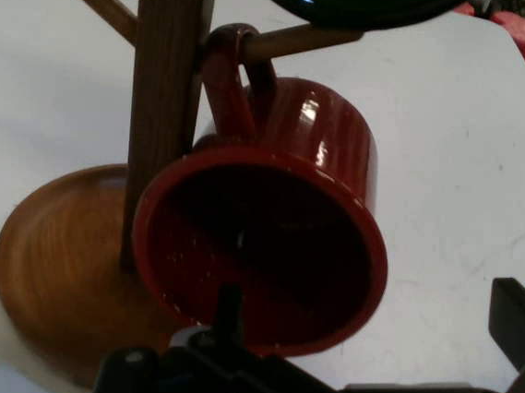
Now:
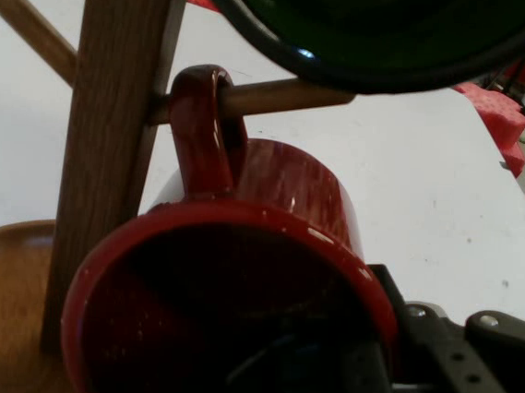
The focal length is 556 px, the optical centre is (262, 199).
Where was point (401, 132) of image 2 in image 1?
[436, 68]
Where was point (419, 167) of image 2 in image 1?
[453, 101]
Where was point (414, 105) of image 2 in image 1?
[450, 40]
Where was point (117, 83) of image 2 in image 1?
[170, 39]
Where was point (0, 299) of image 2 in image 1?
[84, 229]
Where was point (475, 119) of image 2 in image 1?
[513, 50]
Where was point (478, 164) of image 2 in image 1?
[513, 95]
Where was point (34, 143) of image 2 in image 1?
[95, 99]
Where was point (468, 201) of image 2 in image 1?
[501, 131]
